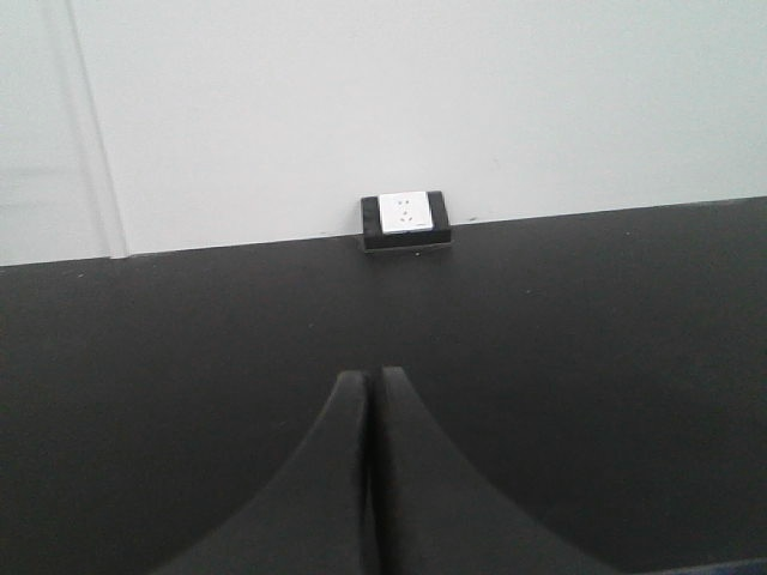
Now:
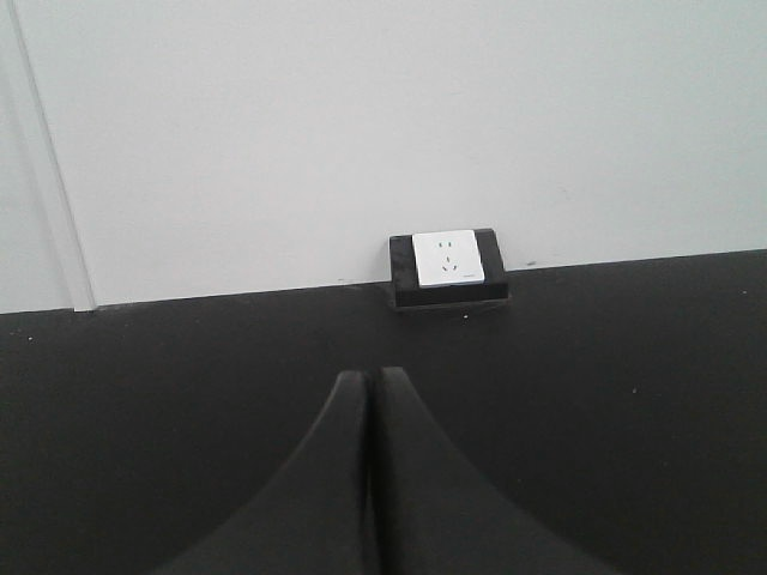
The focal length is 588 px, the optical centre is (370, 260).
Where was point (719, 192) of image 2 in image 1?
[616, 160]
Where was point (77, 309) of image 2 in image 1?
[113, 257]
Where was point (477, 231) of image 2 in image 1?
[429, 192]
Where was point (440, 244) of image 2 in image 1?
[399, 202]
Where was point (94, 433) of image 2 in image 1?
[143, 326]
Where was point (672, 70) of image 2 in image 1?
[574, 65]
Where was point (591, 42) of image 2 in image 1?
[510, 44]
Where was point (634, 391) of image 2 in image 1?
[529, 291]
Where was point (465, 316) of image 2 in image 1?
[417, 254]
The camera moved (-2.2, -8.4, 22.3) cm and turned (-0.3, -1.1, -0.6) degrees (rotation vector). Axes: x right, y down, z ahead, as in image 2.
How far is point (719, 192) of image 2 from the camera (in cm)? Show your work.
Same point in image 1: (616, 160)
Lens distortion: small
With the camera's turn undone = (616, 160) rotated by (0.3, 1.1, 0.6) degrees = (631, 159)
Disparity in x = 631 - 719 = -88 px
Pixels from centre = 631 - 370 = 261 px
Depth = (focal length · move right - pixels from centre · move ahead) / disparity = (588 · (-2.2) - 261 · 22.3) / (-88) = (-1293.6 - 5820.3) / (-88) = -7113.9 / (-88) = 80.8 cm
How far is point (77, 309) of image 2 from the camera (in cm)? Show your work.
Same point in image 1: (113, 257)
Lens distortion: small
With the camera's turn undone = (113, 257) rotated by (0.3, 1.1, 0.6) degrees = (126, 251)
Disparity in y = 251 - 309 = -58 px
Pixels from centre = 251 - 260 = -9 px
Depth = (focal length · move down - pixels from centre · move ahead) / disparity = (588 · (-8.4) - (-9) · 22.3) / (-58) = (-4939.2 - (-200.7)) / (-58) = -4738.5 / (-58) = 81.7 cm
